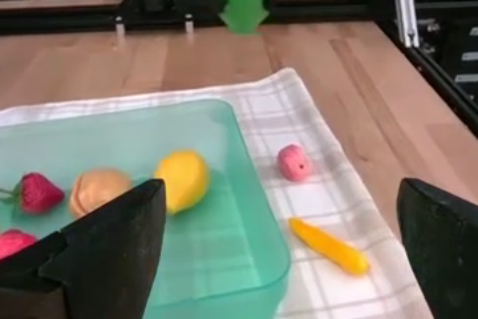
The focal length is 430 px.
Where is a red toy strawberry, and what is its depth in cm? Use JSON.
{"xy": [36, 196], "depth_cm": 33.1}
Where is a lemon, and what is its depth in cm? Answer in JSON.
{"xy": [183, 169], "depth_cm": 33.1}
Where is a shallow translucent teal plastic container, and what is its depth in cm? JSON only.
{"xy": [222, 281], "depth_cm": 29.2}
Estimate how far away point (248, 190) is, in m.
0.304
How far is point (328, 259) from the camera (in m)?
0.305
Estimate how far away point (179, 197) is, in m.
0.322
